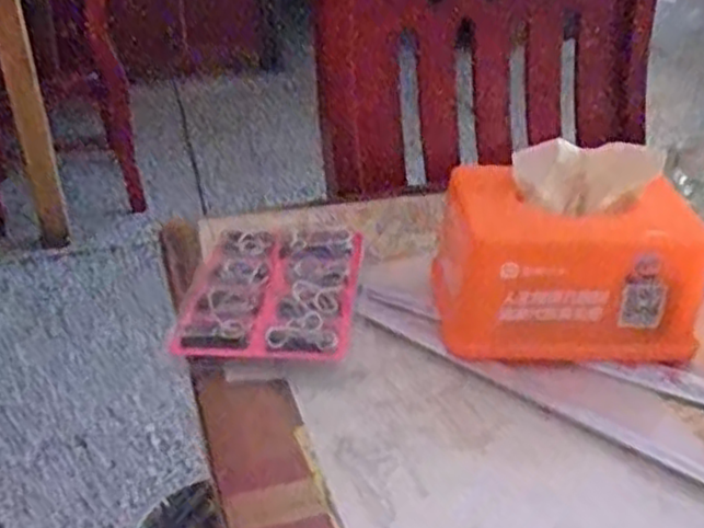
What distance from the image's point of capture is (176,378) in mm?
498

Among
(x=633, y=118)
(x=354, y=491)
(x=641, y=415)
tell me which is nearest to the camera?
(x=354, y=491)

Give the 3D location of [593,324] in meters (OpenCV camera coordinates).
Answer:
(0.150, 0.038, 0.503)

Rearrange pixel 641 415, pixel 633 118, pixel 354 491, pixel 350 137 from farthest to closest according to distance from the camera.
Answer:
pixel 633 118
pixel 350 137
pixel 641 415
pixel 354 491

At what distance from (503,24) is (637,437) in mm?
461

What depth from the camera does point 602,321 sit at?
1.646 ft

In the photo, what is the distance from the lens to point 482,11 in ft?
2.548

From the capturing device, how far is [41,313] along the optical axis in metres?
0.412

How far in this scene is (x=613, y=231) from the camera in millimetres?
506

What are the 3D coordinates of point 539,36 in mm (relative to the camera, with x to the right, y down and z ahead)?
(185, -225, 806)

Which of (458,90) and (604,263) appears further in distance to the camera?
(458,90)

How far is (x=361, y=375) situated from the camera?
0.504 m

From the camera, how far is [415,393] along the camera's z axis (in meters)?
0.494

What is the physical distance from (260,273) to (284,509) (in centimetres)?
20.3

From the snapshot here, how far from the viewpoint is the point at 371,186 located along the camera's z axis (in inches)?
31.69

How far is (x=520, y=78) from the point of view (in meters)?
0.815

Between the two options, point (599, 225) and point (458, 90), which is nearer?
point (599, 225)

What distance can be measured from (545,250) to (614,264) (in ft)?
0.140

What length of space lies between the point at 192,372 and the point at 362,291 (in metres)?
0.130

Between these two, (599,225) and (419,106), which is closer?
(599,225)

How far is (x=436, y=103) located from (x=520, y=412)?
401 millimetres

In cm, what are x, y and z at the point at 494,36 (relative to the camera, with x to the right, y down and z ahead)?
(13.8, -22.1, 79.1)

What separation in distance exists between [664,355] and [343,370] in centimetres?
20.2
